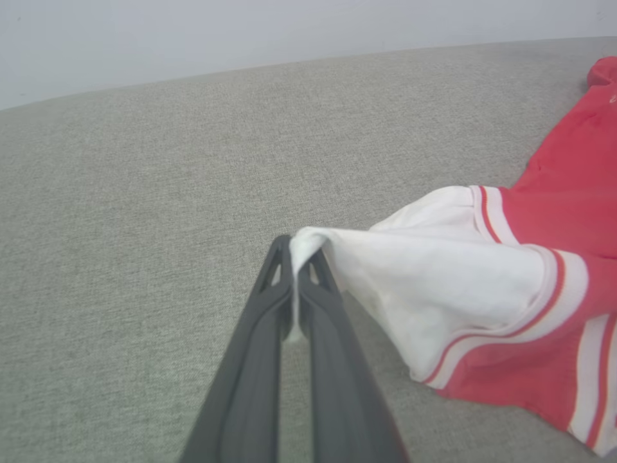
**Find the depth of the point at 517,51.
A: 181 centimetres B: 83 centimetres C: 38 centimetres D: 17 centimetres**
C

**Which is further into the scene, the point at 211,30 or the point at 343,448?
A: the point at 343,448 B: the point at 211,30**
B

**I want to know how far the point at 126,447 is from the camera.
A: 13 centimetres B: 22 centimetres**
A

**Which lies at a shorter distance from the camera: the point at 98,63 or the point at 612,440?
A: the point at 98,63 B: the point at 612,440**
B

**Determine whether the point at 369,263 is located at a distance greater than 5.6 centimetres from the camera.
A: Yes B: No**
A

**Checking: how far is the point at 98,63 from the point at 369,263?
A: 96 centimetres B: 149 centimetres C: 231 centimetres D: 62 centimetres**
D

